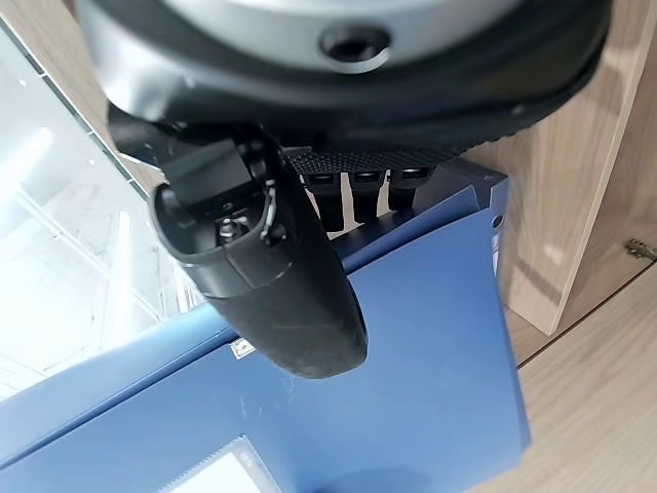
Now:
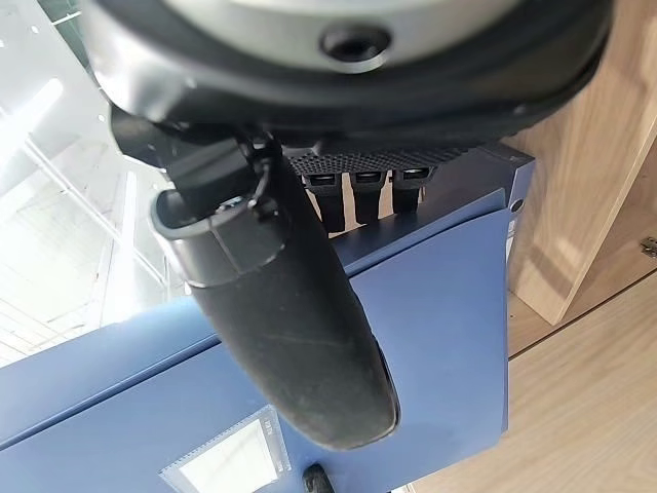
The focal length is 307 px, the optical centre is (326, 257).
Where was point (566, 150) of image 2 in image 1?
[536, 166]
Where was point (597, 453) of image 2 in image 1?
[608, 464]
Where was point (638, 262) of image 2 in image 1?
[624, 265]
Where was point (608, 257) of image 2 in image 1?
[594, 262]
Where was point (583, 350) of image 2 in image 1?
[581, 359]
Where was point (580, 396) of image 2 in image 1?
[584, 407]
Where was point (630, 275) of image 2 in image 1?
[618, 279]
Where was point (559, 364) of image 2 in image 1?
[560, 374]
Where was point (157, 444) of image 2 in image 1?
out of view
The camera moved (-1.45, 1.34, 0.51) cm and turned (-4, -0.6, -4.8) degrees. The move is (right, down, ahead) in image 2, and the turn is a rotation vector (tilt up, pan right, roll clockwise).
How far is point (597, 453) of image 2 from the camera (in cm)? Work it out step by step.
In image 1: (608, 464)
Lens distortion: too large to triangulate
Depth by eye ≈ 47.8 cm
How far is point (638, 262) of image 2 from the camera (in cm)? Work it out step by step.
In image 1: (624, 265)
Lens distortion: small
With the camera's turn undone = (624, 265) rotated by (4, 0.6, 4.8) degrees = (629, 269)
Disparity in x = 629 − 638 = -9 px, too small to triangulate
Depth by eye ≈ 59.3 cm
